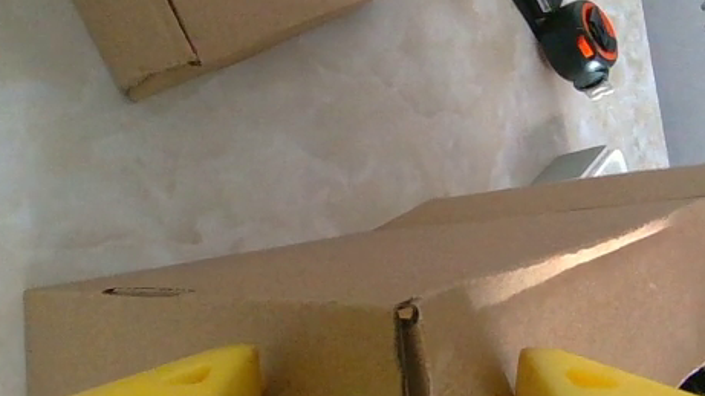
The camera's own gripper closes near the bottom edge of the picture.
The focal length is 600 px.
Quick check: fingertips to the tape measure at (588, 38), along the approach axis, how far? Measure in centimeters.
about 33.2cm
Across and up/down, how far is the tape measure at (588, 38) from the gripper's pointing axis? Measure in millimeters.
135mm to the right, 34mm down
